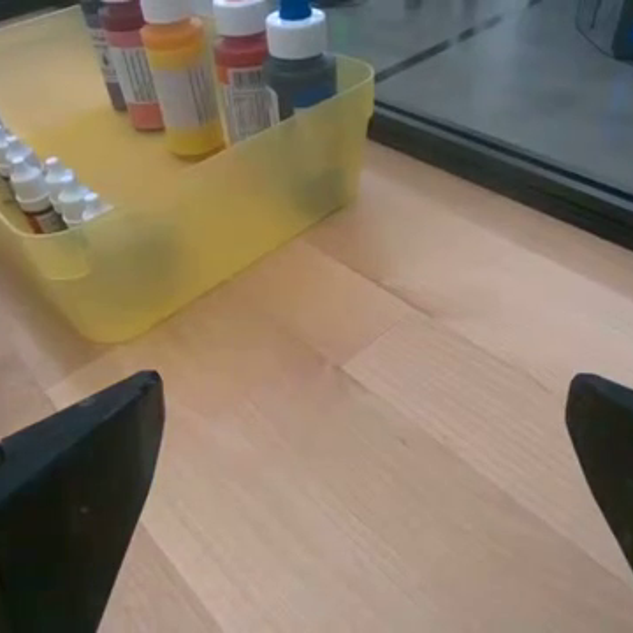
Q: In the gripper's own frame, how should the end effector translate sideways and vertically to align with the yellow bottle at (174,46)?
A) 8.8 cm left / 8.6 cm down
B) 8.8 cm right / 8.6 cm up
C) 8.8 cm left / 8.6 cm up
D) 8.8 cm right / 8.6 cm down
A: C) 8.8 cm left / 8.6 cm up
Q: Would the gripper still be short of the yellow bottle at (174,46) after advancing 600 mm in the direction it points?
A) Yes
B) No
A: B) No
